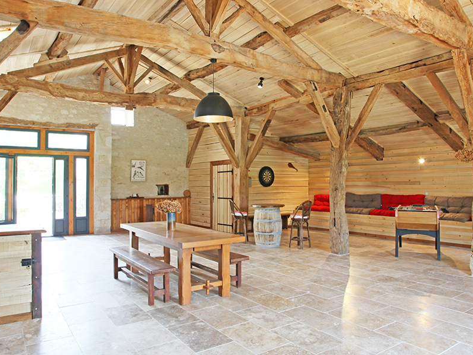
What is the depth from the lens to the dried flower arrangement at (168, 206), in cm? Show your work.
Edge pixels: (155, 206), (181, 206)
Physical size across the line of sight ~ 33.2 cm
Size in pixels = 181 - 155 = 26 px
Focal length ~ 370 px
Distance from the camera = focal length * physical size / size in pixels = 370 * 33.2 / 26 = 472.5 cm
